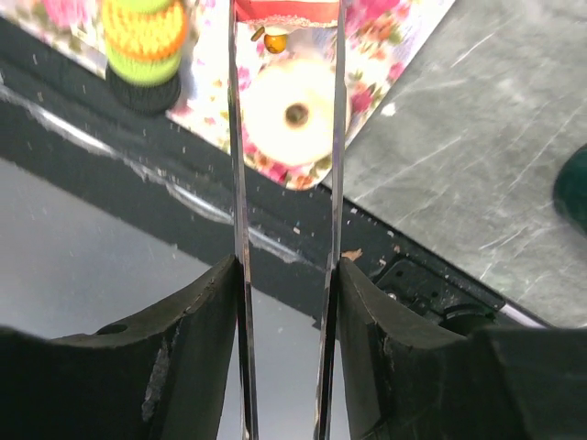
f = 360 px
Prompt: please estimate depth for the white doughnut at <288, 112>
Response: 230 millimetres

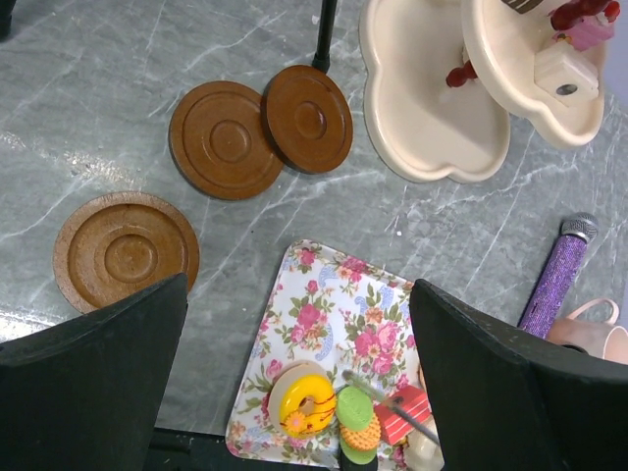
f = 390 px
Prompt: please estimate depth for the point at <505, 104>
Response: 341 millimetres

